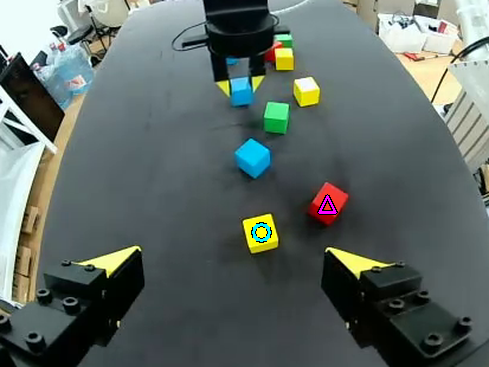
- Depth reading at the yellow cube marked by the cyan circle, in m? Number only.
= 0.242
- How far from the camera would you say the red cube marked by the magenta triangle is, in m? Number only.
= 0.246
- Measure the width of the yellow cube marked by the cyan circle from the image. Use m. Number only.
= 0.032
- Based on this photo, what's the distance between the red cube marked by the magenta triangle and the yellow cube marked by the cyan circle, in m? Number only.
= 0.076
